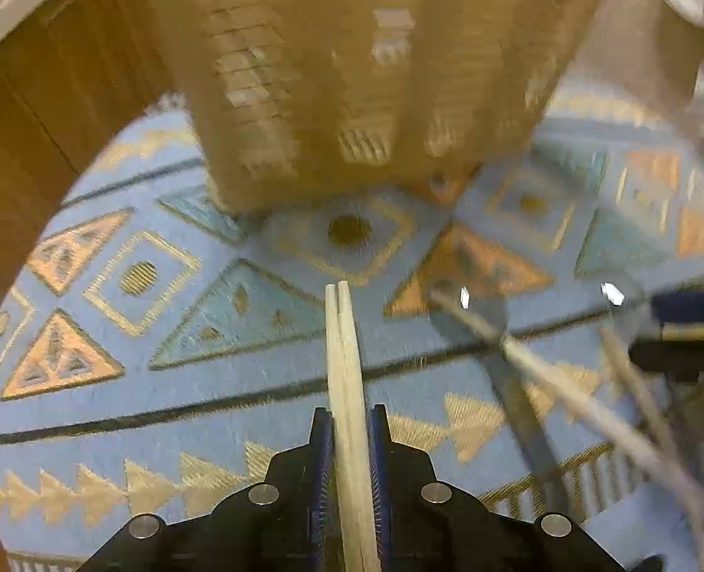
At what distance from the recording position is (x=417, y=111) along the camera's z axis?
0.519 ft

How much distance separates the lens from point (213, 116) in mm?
132

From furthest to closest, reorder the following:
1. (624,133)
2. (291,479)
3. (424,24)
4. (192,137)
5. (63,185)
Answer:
(63,185) > (624,133) > (192,137) > (424,24) > (291,479)

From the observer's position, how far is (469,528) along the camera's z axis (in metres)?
0.06

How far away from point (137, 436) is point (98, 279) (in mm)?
87

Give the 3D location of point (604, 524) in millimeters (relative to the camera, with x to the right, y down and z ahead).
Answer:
(123, 110, 130)

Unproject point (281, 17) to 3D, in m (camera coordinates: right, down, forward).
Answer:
(-0.022, -0.086, 0.101)

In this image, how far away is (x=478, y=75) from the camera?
0.479ft

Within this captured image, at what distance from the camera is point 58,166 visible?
19.97 inches

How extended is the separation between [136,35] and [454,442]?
1.10 metres

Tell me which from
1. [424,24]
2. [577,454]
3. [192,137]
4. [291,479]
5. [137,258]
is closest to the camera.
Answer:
[291,479]

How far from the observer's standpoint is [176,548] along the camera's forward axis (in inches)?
2.42

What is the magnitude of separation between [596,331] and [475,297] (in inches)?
2.81

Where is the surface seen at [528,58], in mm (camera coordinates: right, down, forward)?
(79, -106, 142)

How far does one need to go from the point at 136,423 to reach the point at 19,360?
9.2cm

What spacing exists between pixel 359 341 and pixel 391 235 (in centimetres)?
5.6

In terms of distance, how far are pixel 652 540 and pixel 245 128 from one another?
0.913 feet

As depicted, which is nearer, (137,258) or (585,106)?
(137,258)

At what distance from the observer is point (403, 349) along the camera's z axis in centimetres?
16.5

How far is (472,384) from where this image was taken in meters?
0.16

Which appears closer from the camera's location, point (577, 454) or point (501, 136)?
point (577, 454)

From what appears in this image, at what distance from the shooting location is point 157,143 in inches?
8.53

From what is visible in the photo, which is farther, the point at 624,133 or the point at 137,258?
the point at 624,133
